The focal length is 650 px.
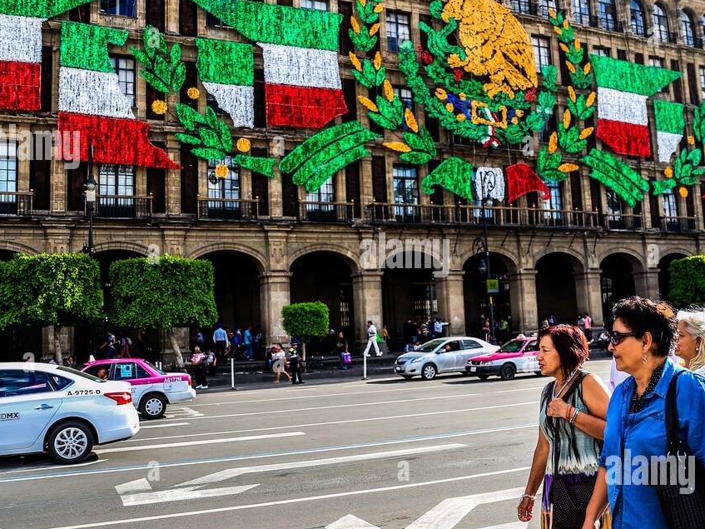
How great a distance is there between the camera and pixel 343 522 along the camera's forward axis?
21.2 feet

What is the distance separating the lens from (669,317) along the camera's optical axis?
2972mm

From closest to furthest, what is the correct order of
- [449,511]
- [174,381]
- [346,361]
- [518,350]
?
[449,511], [174,381], [518,350], [346,361]

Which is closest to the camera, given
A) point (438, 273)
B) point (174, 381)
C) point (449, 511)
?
point (449, 511)

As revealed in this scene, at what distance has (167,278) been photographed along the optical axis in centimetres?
2560

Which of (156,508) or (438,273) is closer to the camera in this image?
(156,508)

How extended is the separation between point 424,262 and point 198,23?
641 inches

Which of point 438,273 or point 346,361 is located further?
point 438,273

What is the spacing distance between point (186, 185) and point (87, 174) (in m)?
4.45

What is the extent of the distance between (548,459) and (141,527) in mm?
4688

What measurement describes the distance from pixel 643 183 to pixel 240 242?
2571 centimetres

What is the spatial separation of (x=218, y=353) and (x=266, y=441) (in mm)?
18372

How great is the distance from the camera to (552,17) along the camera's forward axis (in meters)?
39.4

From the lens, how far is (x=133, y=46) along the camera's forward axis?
31205mm

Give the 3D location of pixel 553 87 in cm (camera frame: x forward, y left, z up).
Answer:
(3812, -1193, 1045)

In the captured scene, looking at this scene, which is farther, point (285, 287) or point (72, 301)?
point (285, 287)

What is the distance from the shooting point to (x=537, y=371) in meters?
23.0

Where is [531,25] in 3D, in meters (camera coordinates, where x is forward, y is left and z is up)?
(39.36, -10.93, 14.50)

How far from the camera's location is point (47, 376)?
10571 millimetres

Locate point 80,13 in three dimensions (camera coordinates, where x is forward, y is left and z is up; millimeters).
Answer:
(30813, 12154, 11221)

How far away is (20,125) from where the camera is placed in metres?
29.2

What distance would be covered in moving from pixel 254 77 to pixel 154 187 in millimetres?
7459

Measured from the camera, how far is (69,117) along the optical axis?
29258 millimetres
